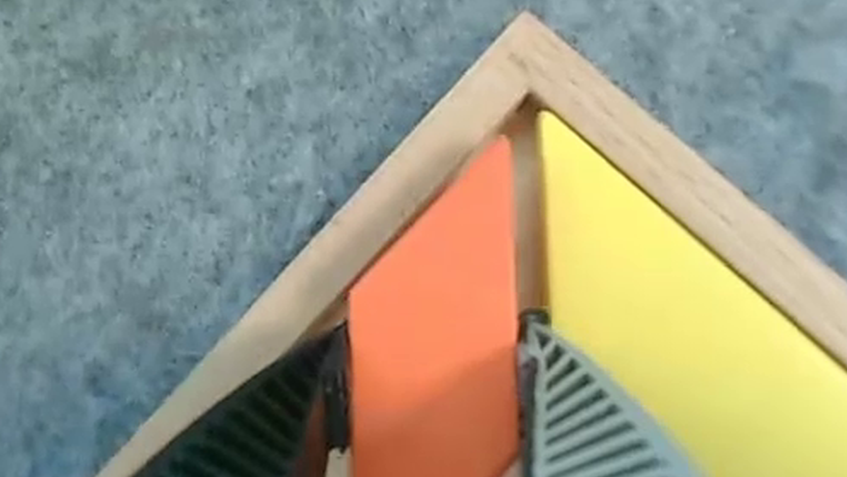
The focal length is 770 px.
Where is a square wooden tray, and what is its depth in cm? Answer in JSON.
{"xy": [356, 240], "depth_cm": 13.3}
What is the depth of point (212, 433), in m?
0.101
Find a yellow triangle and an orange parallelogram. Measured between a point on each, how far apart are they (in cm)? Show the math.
Yellow triangle: at (695, 359), depth ≈ 12.5 cm
Orange parallelogram: at (439, 257), depth ≈ 12.4 cm
Offset across the image ≈ 4.4 cm
Depth offset = 12.5 - 12.4 = 0.1 cm
Distance = √(offset across the image² + depth offset²) = √(4.4² + 0.1²) = 4.4 cm
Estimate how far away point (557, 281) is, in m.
0.128
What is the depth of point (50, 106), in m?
0.149
